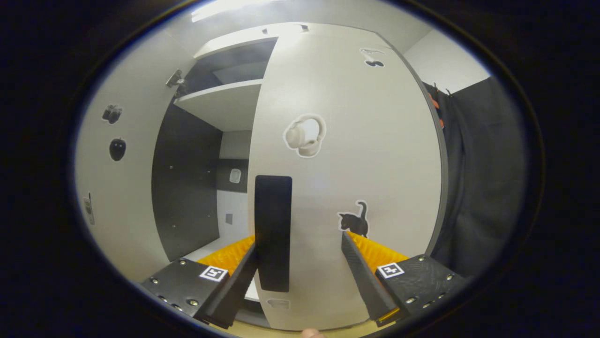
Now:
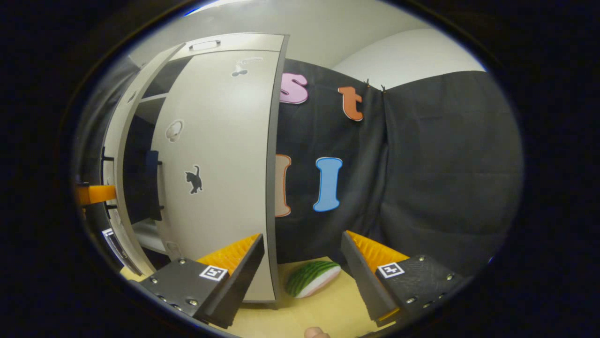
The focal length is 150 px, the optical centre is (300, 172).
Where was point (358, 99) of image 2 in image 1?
[436, 105]
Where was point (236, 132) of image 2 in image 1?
[410, 145]
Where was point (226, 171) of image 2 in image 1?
[403, 203]
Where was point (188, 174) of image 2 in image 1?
[345, 213]
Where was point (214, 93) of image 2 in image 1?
[359, 83]
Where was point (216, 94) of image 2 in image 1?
[363, 85]
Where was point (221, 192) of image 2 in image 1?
[393, 233]
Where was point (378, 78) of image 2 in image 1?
[438, 80]
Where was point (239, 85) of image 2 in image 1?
[385, 78]
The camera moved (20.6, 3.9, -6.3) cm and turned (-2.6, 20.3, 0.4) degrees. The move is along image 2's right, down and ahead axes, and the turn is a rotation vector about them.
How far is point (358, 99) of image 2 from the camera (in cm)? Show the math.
Match in image 1: (436, 105)
Lens distortion: too large to triangulate
Depth ≈ 85.1 cm
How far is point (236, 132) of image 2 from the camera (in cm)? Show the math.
Match in image 1: (410, 145)
Lens distortion: too large to triangulate
Depth ≈ 26.1 cm
